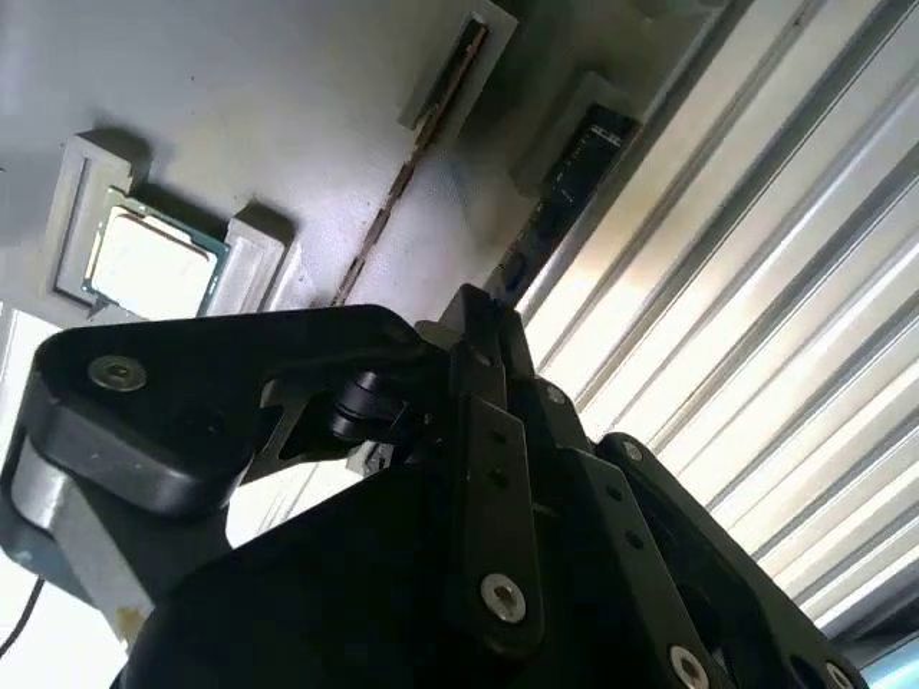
### How long is it, the ram in cm? Roughly is fine. Digits only.
5

### The ram: how wide in cm? Roughly is fine. Digits only.
1

### Quick one: depth of the ram in cm? Roughly is fine. Digits only.
14

